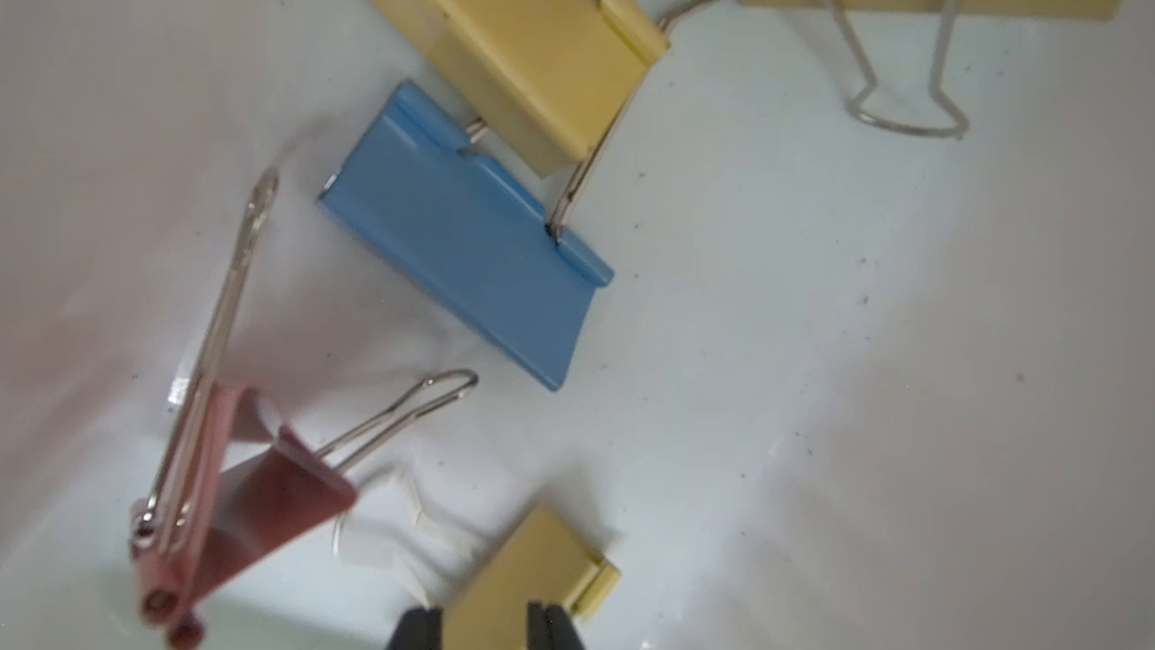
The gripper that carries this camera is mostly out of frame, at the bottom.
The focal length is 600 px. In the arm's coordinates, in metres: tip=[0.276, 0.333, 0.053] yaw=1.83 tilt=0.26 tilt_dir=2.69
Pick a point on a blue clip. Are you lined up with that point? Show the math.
Blue clip: pixel (465, 233)
Going straight down, the gripper lands at: (464, 496)
Error right in the picture ≈ -0.002 m
Error up in the picture ≈ 0.056 m
Picture right, in the arm's axes = (cos(yaw), sin(yaw)) = (cos(1.83), sin(1.83)) = (-0.256, 0.967)
Picture up, in the arm's axes = (-sin(yaw), cos(yaw)) = (-0.967, -0.256)
Move = error right × picture right + error up × picture up = -0.002 × (-0.256, 0.967) + 0.056 × (-0.967, -0.256) = (-0.054, -0.016) m
Target = tip + move = (0.276, 0.333) + (-0.054, -0.016) = (0.222, 0.317) m
Distance to move = √((-0.054)² + (-0.016)²) = 0.056 m
Lined up (within 0.02 m)? 0.056 ≥ 0.02, so no
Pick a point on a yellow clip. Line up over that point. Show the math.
Yellow clip: pixel (521, 584)
Going straight down, the gripper lands at: (464, 496)
Error right in the picture ≈ 0.012 m
Error up in the picture ≈ -0.018 m
Picture right, in the arm's axes = (cos(yaw), sin(yaw)) = (cos(1.83), sin(1.83)) = (-0.256, 0.967)
Picture up, in the arm's axes = (-sin(yaw), cos(yaw)) = (-0.967, -0.256)
Move = error right × picture right + error up × picture up = 0.012 × (-0.256, 0.967) + (-0.018) × (-0.967, -0.256) = (0.014, 0.016) m
Target = tip + move = (0.276, 0.333) + (0.014, 0.016) = (0.290, 0.349) m
Distance to move = √(0.014² + 0.016²) = 0.021 m
Lined up before the move (within 0.02 m)? 0.021 ≥ 0.02, so no
